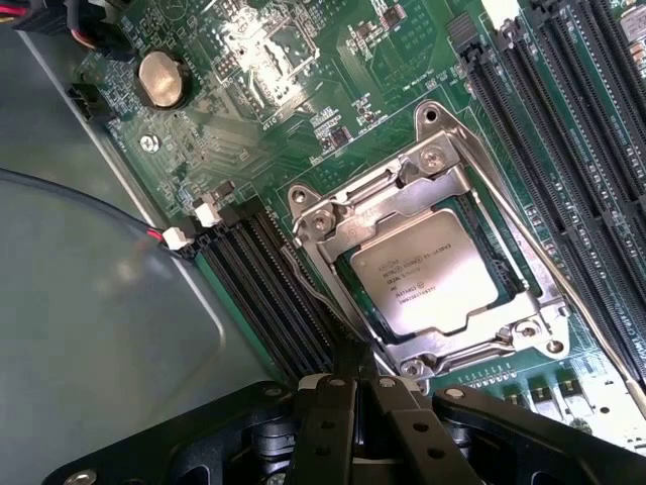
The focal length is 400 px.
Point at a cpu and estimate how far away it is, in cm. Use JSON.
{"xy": [429, 271], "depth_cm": 14.3}
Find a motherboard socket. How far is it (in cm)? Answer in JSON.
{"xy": [424, 193], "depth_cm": 13.4}
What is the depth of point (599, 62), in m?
0.111
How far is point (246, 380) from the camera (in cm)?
18.5
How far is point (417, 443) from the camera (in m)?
0.077
